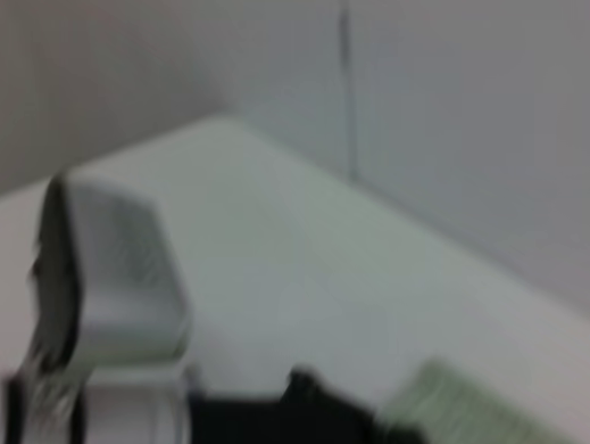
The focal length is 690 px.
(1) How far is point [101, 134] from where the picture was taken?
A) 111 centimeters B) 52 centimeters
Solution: A) 111 centimeters
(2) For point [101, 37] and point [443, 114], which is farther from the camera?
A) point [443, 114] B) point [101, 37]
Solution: B) point [101, 37]
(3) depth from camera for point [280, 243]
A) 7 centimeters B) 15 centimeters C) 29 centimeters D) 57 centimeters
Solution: D) 57 centimeters
